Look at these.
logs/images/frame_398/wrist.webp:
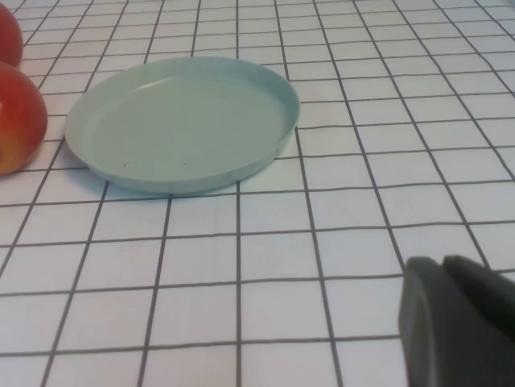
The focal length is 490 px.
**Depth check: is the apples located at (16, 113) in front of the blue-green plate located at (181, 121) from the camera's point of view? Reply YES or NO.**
YES.

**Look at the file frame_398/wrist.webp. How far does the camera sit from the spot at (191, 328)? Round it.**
28 cm.

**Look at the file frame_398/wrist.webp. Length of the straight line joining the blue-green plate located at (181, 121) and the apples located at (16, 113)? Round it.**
13 cm.

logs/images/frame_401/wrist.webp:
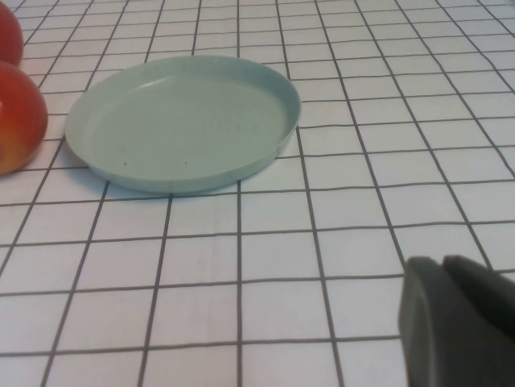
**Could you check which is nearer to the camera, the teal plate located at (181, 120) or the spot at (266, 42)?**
The teal plate located at (181, 120).

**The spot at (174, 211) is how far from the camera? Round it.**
35 cm.

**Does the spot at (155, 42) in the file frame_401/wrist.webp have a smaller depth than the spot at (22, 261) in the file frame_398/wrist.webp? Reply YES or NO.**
NO.

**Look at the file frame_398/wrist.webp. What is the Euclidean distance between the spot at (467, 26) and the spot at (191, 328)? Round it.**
50 cm.

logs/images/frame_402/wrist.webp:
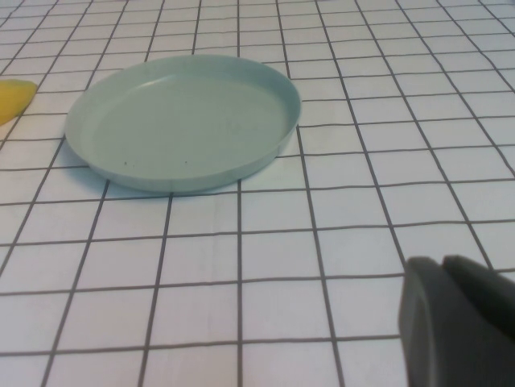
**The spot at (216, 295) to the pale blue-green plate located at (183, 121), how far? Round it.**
19 cm.

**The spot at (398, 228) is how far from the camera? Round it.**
33 cm.

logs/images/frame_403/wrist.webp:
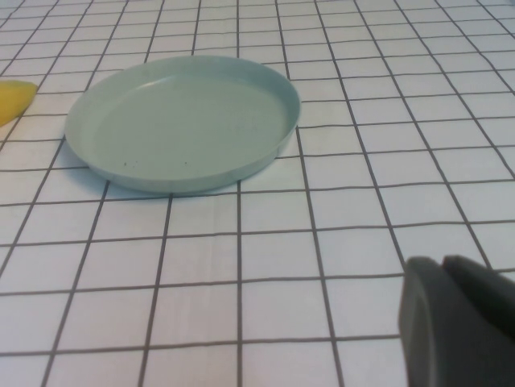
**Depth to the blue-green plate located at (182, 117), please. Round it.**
43 cm.

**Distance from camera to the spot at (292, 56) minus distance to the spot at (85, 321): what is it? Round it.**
24 cm.

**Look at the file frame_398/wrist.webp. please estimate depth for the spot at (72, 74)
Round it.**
50 cm.

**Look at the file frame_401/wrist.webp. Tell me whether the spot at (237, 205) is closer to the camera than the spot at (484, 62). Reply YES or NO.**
YES.

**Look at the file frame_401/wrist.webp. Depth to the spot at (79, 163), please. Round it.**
39 cm.

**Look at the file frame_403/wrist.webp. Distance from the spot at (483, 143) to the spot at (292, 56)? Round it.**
22 cm.

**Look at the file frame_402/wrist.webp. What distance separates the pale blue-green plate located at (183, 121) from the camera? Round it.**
43 cm.

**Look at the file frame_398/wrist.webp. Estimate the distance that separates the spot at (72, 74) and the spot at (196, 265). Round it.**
30 cm.

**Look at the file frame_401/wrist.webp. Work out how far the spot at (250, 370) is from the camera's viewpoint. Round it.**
26 cm.

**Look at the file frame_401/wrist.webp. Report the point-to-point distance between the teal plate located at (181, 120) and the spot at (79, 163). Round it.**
9 cm.

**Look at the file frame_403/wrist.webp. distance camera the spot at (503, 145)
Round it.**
40 cm.

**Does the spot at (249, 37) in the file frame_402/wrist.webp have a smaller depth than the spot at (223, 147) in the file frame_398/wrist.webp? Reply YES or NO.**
NO.

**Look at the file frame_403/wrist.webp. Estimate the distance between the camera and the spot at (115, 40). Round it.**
56 cm.

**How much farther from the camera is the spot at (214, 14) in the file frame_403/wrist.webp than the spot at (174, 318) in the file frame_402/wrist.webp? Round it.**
33 cm.

